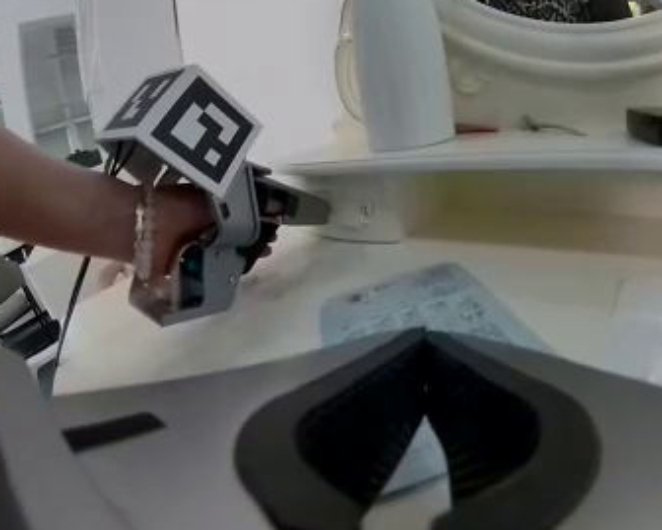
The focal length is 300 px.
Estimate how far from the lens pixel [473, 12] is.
~18.9 cm.
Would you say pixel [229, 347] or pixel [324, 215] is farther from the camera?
Pixel [324, 215].
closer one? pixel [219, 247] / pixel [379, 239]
Pixel [219, 247].
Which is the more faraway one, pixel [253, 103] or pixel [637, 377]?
Pixel [253, 103].
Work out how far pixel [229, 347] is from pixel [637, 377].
~24.9 cm.
